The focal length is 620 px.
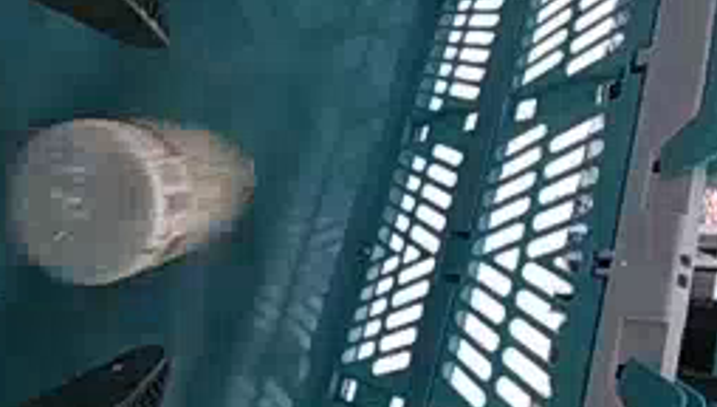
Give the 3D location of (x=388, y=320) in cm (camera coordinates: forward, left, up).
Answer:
(36.7, -1.8, -7.0)

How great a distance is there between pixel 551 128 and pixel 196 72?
0.690 ft

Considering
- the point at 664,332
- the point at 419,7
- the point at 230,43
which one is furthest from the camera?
the point at 419,7

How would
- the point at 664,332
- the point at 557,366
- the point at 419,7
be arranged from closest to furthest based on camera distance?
the point at 664,332 < the point at 557,366 < the point at 419,7

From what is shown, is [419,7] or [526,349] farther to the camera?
[419,7]

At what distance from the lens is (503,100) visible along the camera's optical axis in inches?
13.50

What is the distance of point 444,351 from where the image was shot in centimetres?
31.3

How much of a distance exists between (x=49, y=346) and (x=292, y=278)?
0.138 metres

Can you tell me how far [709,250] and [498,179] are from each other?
118.3 centimetres

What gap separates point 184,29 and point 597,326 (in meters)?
0.282

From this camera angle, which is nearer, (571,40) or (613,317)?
(613,317)

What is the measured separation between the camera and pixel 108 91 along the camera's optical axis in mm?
349

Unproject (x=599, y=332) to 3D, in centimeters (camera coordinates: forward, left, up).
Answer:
(23.6, -9.6, -5.1)

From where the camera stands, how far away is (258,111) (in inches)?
15.42

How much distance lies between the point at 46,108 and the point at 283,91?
0.135 m

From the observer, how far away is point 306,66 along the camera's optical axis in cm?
40.9

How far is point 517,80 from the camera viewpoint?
0.341 metres

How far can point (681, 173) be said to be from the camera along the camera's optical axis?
0.231m

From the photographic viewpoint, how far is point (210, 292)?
372 millimetres

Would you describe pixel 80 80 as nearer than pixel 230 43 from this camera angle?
Yes

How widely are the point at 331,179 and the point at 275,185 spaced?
0.040 m

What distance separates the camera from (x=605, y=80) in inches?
11.22

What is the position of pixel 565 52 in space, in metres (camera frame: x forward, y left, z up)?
(0.313, -0.109, 0.079)
